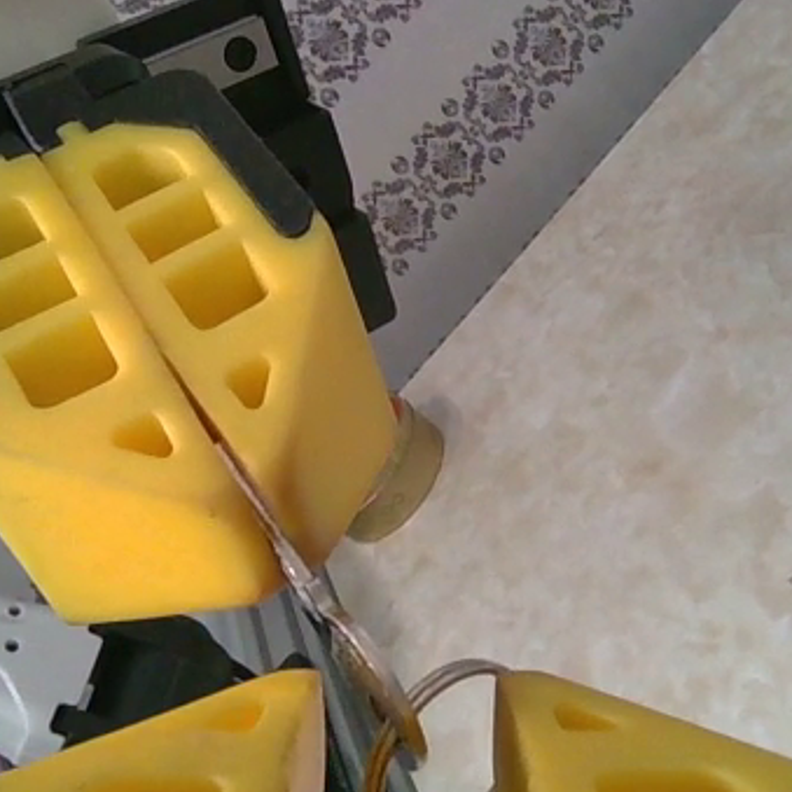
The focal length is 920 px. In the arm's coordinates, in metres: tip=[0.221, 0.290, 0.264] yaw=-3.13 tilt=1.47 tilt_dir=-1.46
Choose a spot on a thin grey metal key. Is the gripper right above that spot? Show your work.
Thin grey metal key: pixel (293, 559)
Where the gripper would land: (410, 716)
Error right in the picture ≈ -0.001 m
Error up in the picture ≈ 0.011 m
Picture right, in the arm's axes = (cos(yaw), sin(yaw)) = (cos(-3.13), sin(-3.13)) = (-1.000, -0.012)
Picture up, in the arm's axes = (-sin(yaw), cos(yaw)) = (0.012, -1.000)
Move = error right × picture right + error up × picture up = -0.001 × (-1.000, -0.012) + 0.011 × (0.012, -1.000) = (0.001, -0.011) m
Goal = tip + move = (0.221, 0.290) + (0.001, -0.011) = (0.222, 0.279) m
Distance to move = √(0.001² + (-0.011)²) = 0.011 m
Lined up (within 0.02 m)? 0.011 < 0.02, so yes
